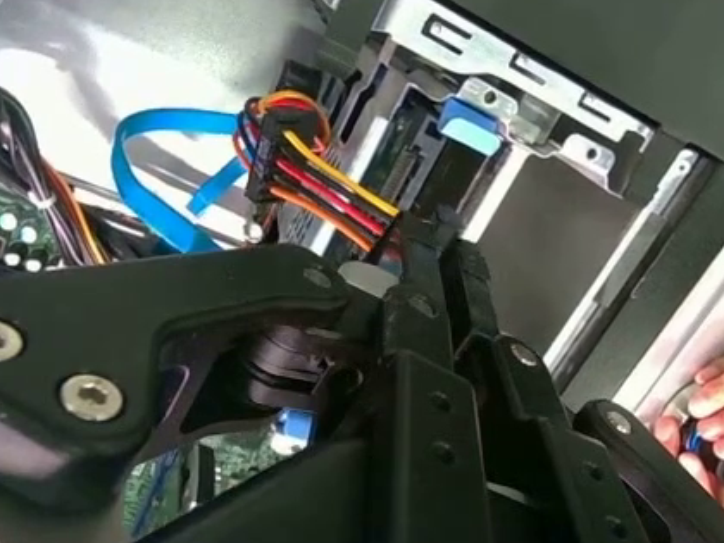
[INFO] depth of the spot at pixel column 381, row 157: 198 millimetres
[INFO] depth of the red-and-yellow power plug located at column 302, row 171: 165 millimetres
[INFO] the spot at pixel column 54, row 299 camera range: 82 millimetres
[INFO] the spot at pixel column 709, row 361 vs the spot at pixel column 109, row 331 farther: the spot at pixel column 709, row 361
